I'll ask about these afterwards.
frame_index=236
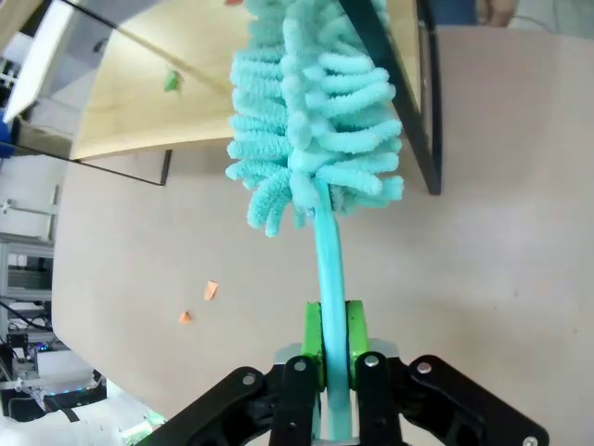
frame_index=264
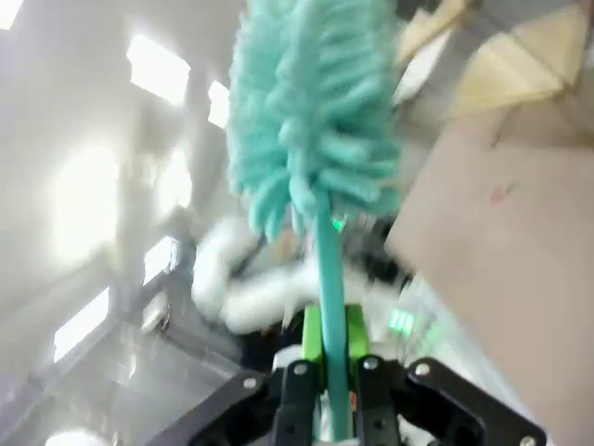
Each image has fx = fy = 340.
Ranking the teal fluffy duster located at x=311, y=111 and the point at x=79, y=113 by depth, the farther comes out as the point at x=79, y=113.
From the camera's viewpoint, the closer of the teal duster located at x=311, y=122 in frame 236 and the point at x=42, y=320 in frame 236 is the teal duster located at x=311, y=122 in frame 236.
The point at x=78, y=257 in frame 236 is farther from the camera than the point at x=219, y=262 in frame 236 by eighteen centimetres.
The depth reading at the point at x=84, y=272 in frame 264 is two hundred sixty-nine centimetres.
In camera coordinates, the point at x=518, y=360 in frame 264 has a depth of forty centimetres.
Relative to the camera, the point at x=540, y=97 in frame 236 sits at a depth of twenty-six centimetres.
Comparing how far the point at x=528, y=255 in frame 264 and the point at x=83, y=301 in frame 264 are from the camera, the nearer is the point at x=528, y=255 in frame 264.
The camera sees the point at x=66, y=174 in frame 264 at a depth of one hundred ninety-five centimetres.
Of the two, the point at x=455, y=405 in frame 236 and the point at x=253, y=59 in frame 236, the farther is the point at x=253, y=59 in frame 236.
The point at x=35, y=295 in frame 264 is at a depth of two hundred six centimetres.
